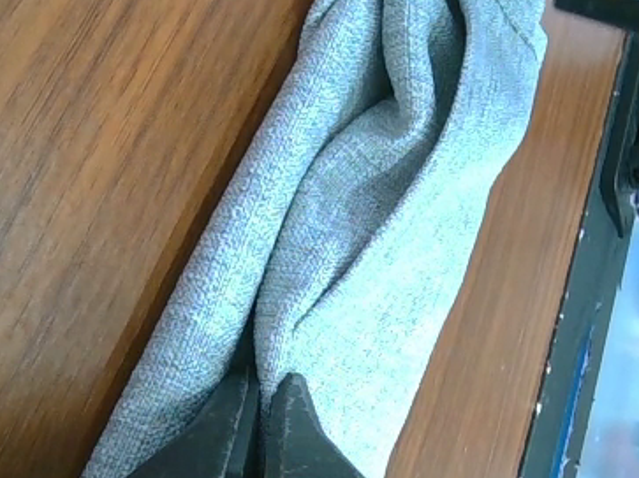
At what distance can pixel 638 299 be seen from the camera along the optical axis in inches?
24.00

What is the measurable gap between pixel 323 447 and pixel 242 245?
0.163ft

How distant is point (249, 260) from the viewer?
13.5 centimetres

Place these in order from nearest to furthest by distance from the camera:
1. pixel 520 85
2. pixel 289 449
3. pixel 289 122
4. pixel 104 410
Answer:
pixel 289 449
pixel 104 410
pixel 289 122
pixel 520 85

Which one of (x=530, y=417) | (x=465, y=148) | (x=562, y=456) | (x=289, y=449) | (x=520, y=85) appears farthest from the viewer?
(x=562, y=456)

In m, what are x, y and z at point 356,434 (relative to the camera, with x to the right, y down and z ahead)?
(0.009, 0.047, 0.161)

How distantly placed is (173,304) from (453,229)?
8.6cm

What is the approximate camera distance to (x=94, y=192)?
4.59 inches

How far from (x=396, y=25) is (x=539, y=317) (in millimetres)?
242

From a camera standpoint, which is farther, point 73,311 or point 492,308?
point 492,308

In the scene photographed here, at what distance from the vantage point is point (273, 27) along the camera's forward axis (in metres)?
0.155

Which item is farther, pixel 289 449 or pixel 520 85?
pixel 520 85

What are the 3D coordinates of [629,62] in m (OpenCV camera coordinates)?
(0.218, -0.124, 0.491)

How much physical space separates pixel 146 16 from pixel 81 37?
0.016m

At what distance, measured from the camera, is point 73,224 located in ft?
0.373

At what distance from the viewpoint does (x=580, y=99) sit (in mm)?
394

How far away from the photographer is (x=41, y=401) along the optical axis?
0.363 ft

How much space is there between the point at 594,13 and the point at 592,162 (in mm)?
275

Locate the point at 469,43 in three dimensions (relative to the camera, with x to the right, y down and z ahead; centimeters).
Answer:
(3.7, -4.8, 17.3)

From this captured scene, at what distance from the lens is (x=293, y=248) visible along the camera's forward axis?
0.143 meters

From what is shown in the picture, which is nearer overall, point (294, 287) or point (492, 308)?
point (294, 287)

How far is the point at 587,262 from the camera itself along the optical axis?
0.439m
